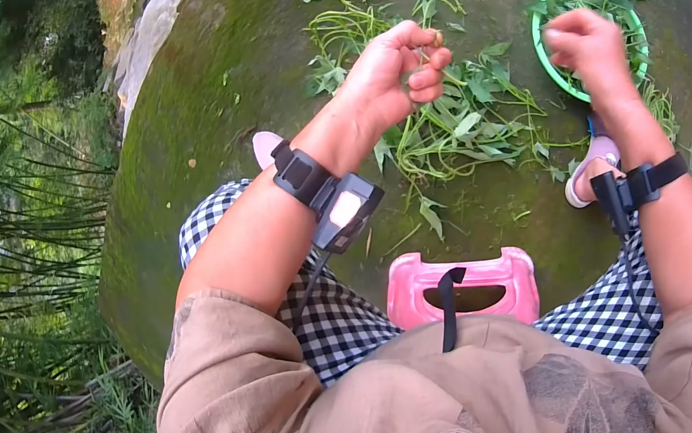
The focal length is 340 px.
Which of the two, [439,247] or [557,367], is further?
[439,247]

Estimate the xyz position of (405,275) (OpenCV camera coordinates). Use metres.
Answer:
(0.131, 0.132, 0.737)

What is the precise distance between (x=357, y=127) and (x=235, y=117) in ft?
2.257

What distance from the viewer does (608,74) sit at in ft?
0.719

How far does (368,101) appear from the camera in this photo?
0.288 m

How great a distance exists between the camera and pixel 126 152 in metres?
1.081

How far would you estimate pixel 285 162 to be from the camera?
284 millimetres

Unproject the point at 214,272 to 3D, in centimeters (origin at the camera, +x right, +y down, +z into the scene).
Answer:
(-11.4, 4.8, 27.0)

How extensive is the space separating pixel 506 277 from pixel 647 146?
45.6 centimetres

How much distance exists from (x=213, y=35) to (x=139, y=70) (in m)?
1.350

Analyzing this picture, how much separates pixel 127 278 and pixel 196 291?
4.549 ft

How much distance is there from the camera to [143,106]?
0.982 metres

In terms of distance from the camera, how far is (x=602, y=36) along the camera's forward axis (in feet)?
0.712

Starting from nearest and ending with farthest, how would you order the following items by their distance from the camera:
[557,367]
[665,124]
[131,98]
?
1. [557,367]
2. [665,124]
3. [131,98]

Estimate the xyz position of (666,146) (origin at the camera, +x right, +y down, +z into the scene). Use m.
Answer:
(0.287, -0.062, 0.193)

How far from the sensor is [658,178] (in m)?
0.201

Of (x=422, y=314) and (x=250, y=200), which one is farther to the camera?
(x=422, y=314)

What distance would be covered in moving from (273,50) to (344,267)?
1.960ft

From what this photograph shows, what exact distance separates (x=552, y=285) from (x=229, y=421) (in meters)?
0.813

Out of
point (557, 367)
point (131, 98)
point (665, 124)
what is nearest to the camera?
point (557, 367)

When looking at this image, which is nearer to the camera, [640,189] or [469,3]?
[640,189]

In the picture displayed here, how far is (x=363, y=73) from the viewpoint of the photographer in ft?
0.933

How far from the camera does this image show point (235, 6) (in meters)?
0.788
